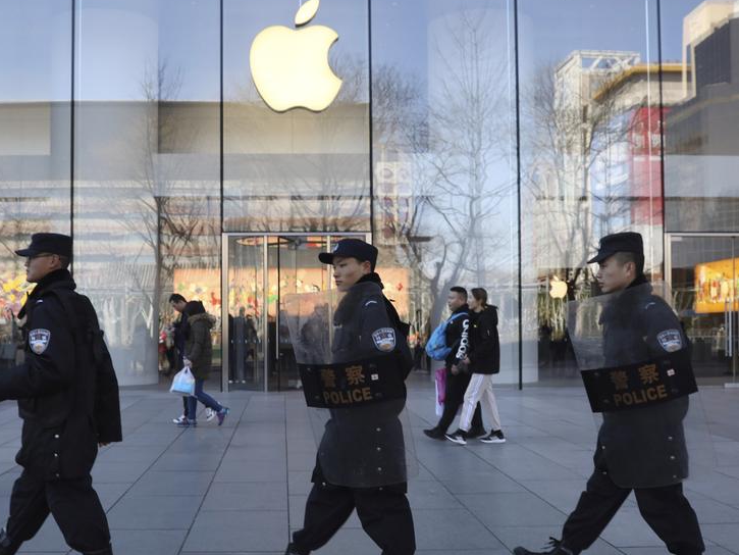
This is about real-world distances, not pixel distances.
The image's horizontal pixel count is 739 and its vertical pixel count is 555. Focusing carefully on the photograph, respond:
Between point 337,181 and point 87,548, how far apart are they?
14275 mm

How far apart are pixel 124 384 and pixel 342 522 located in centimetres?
1370

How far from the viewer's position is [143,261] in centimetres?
1757

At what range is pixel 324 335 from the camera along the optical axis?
4.65 metres

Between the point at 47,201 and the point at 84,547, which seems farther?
the point at 47,201

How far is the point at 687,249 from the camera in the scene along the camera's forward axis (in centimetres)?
1909

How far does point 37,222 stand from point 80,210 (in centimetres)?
84

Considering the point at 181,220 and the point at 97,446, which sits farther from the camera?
the point at 181,220

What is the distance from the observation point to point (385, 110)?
18431 millimetres

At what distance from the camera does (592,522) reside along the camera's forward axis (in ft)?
15.6

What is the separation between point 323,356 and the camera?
15.2 feet

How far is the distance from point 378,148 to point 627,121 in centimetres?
500

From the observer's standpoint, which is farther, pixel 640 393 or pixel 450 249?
pixel 450 249

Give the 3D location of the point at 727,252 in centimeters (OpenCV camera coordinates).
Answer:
(701, -49, 1916)

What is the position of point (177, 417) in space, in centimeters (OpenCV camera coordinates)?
(-266, 195, 1286)

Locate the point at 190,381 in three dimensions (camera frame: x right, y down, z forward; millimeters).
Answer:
(-2242, 1294, 11594)

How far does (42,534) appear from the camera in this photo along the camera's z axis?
5.86m

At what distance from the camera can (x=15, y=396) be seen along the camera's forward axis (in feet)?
13.7

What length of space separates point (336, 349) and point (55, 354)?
4.40ft

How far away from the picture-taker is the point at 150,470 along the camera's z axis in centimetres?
847

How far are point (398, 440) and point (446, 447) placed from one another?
5.59m
